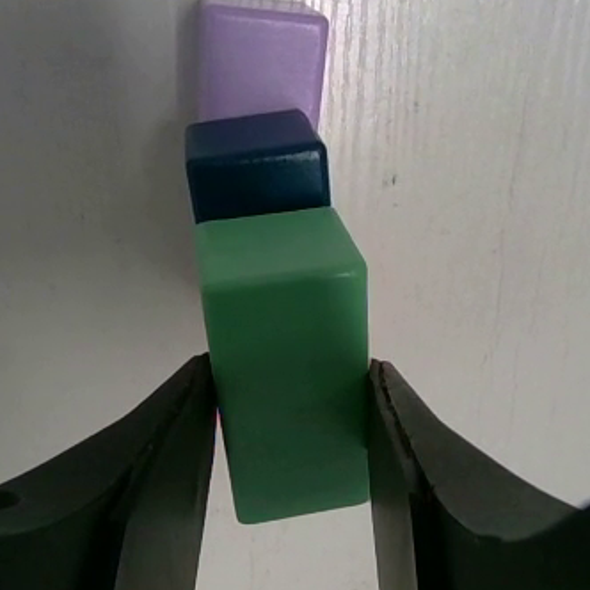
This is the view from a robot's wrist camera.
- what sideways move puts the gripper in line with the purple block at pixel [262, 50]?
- Left 0.9 centimeters.
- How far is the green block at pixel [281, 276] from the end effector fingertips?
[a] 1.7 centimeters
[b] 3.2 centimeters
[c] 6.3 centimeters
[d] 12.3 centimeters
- [b]
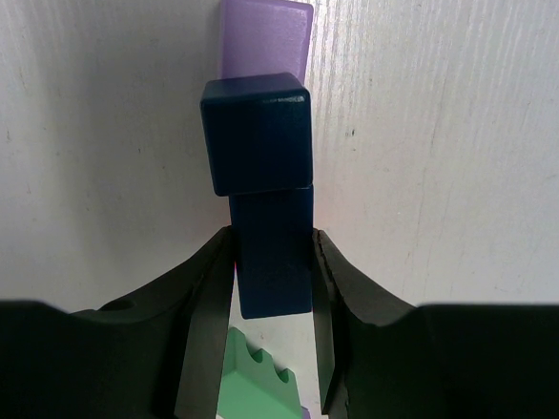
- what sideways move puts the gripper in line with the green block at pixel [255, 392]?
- Left 1.2 centimeters.
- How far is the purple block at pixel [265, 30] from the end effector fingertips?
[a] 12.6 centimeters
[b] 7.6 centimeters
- [b]
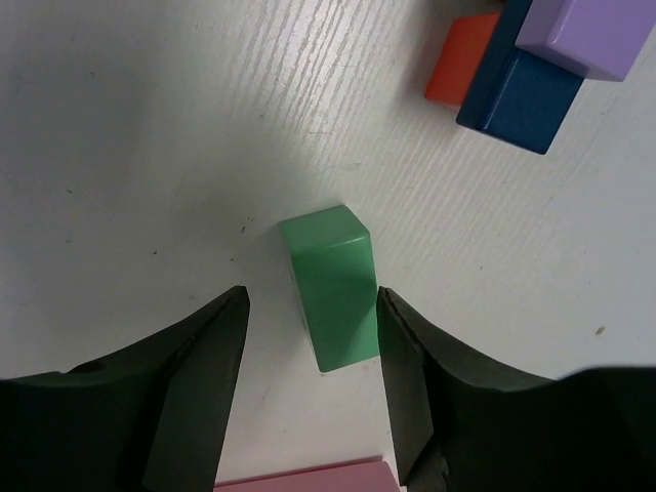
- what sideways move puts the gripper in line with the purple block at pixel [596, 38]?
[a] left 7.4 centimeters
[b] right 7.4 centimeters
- [b]
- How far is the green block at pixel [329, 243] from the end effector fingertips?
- 2.2 centimeters.
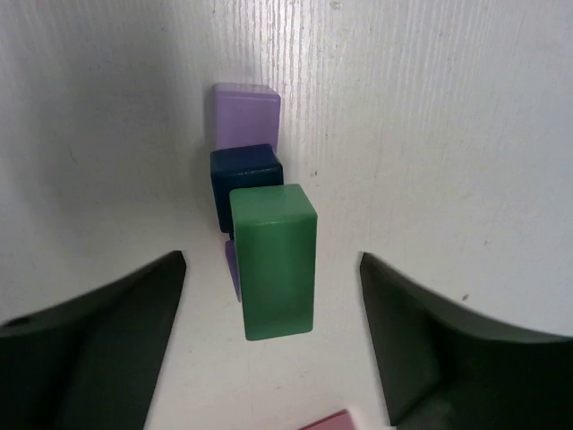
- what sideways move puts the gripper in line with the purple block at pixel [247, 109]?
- Left 1.2 centimeters.
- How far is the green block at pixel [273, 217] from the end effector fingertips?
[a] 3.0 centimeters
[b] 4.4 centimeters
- [a]
